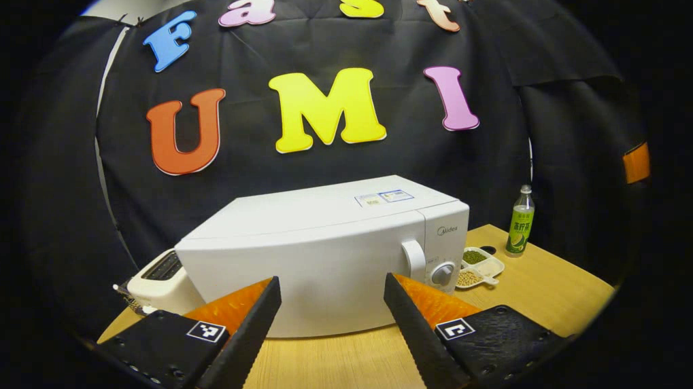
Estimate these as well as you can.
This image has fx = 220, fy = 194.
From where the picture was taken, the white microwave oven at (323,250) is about 228 mm away.
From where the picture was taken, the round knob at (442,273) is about 272 mm away.
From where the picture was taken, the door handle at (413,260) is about 227 mm away.
